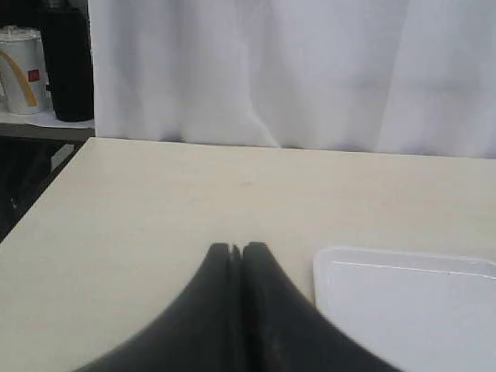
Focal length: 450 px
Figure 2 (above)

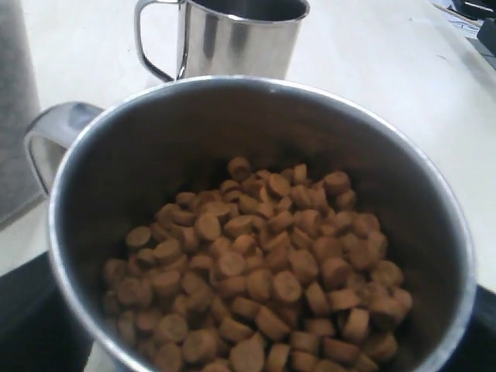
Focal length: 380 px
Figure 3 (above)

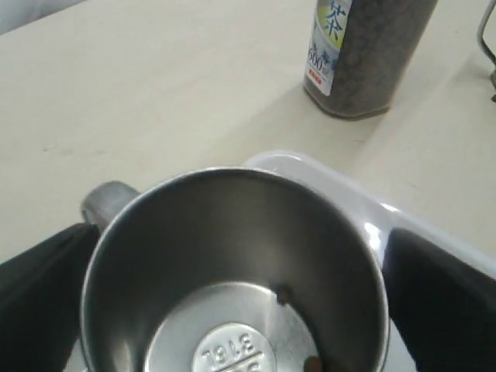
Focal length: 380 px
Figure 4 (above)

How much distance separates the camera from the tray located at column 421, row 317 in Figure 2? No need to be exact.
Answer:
That's 16 inches.
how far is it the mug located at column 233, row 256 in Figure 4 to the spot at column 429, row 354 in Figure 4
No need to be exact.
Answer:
Somewhere around 3 inches.
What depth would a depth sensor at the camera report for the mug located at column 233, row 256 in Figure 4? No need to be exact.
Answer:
It's about 6 inches away.
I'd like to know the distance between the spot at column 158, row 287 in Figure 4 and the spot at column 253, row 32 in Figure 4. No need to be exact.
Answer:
I'd say 12 inches.
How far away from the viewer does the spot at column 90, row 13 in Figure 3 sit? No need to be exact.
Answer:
I'd say 14 inches.
